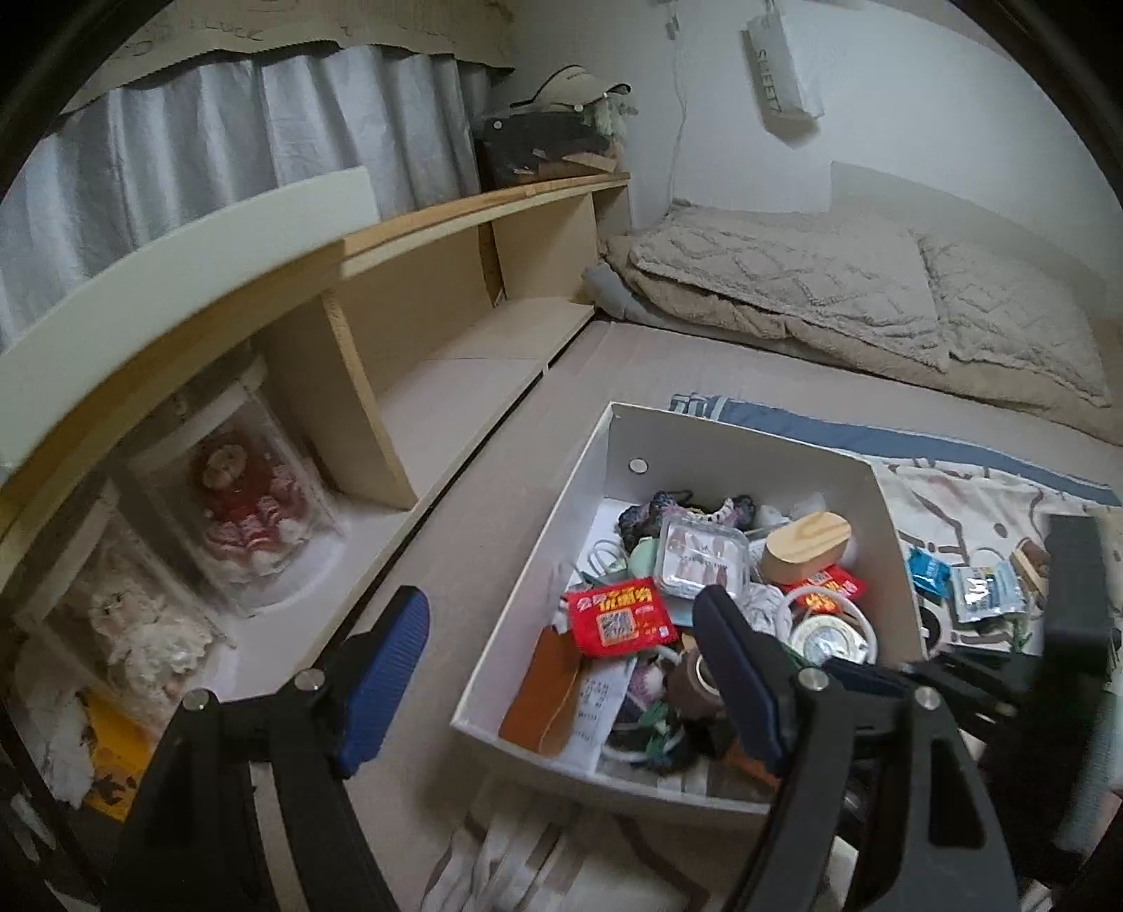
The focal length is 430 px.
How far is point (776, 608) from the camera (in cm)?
24.9
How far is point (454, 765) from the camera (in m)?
0.264
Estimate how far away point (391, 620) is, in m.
0.094
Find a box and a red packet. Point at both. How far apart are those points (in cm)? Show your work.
Box: pixel (637, 451), depth ≈ 41.0 cm
Red packet: pixel (622, 619), depth ≈ 27.4 cm
Gap across the image ≈ 12.5 cm
Depth gap = 41.0 − 27.4 = 13.6 cm
Total distance = √(gap across the image² + depth gap²) = √(12.5² + 13.6²) = 18.5 cm
